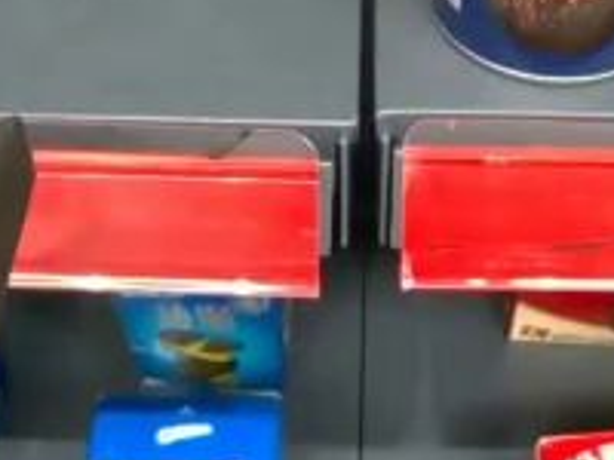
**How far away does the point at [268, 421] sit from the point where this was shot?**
Roughly 0.522 m.

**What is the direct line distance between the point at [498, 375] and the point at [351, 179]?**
Roughly 0.418 m.

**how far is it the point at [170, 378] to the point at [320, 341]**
Roughly 0.104 m.

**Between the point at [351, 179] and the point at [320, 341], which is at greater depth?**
The point at [320, 341].

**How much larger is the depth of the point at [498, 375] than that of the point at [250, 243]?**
Roughly 0.390 m.

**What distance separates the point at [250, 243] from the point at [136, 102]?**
Roughly 0.050 m.

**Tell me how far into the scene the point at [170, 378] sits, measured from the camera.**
Roughly 0.664 m.

